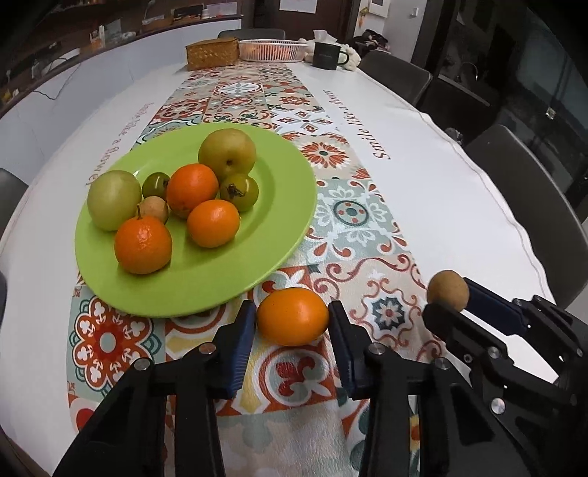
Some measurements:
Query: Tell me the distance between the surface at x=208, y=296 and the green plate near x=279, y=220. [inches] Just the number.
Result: 3
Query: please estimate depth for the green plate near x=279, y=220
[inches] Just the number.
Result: 6
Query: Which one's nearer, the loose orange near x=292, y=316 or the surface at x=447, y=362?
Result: surface at x=447, y=362
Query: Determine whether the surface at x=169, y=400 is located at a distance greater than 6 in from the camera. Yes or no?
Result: no
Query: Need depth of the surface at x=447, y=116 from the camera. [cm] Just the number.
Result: 144
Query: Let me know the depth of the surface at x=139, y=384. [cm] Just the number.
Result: 5
